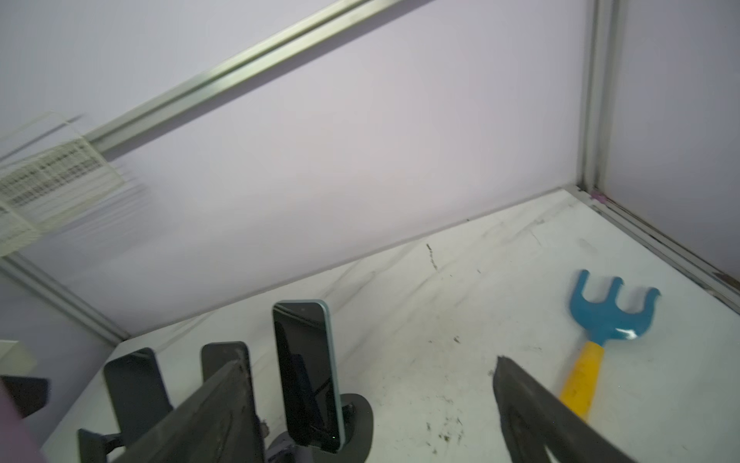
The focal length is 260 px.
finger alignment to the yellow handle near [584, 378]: right 21.9 cm; down 15.7 cm
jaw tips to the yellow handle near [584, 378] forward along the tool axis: 10.9 cm
